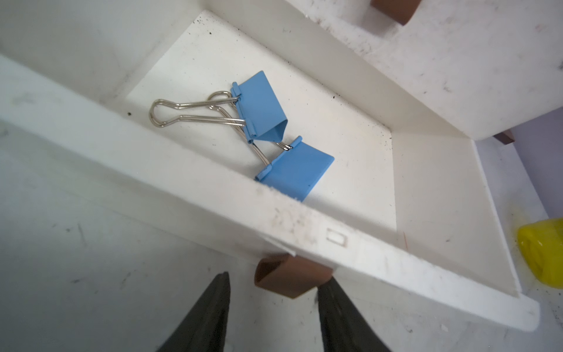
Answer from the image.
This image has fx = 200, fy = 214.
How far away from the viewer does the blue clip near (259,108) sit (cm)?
13.7 centimeters
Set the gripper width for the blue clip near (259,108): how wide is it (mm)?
28 millimeters
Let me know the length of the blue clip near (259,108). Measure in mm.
47 millimeters
